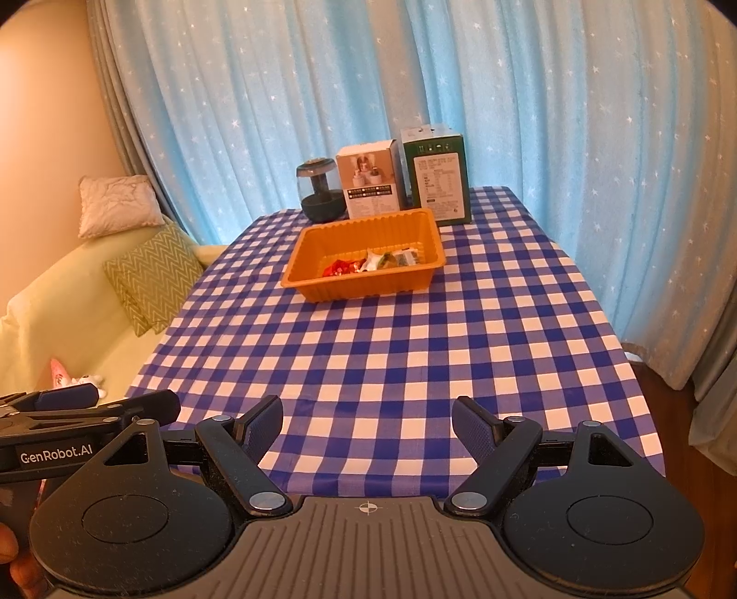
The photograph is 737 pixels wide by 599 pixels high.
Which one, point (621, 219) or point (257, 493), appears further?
point (621, 219)

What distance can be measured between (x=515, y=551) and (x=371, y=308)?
53.7cm

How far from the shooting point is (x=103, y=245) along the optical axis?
1201mm

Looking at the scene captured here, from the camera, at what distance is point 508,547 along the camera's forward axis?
4.4 cm

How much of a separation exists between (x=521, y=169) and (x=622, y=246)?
1.333 ft

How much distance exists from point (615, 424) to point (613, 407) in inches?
0.99

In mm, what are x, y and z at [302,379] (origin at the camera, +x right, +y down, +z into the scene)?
(-91, 85, 478)

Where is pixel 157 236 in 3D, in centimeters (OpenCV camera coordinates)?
(-96.6, -38.1, 134.6)

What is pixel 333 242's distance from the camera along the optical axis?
72.2 cm

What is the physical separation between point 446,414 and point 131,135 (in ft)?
6.09

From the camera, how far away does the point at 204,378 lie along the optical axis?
0.51 m

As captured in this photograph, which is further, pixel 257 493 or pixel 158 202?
pixel 158 202

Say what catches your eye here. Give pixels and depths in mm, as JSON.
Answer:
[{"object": "green box", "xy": [438, 173], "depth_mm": 679}, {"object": "blue-and-white checked table", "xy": [392, 341], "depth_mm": 503}, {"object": "orange tray", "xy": [359, 230], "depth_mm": 705}, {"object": "white box", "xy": [371, 177], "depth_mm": 785}, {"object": "dark round jar", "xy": [322, 194], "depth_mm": 890}]

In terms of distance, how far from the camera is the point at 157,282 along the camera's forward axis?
1.29 metres

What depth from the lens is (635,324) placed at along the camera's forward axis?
1.05m

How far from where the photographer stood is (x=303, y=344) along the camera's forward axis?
53.7 cm

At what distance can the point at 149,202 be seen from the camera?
53.90 inches

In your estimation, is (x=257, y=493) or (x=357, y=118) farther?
(x=357, y=118)
